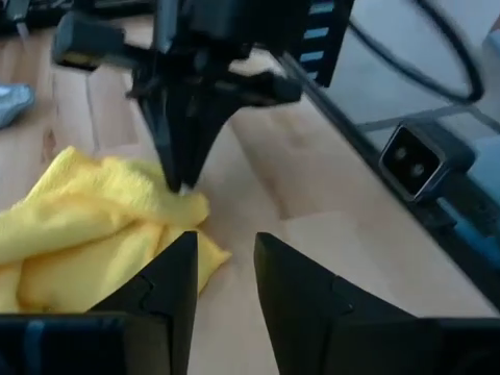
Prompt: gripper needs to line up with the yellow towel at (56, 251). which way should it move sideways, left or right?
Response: Left

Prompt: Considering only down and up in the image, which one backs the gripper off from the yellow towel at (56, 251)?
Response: Up

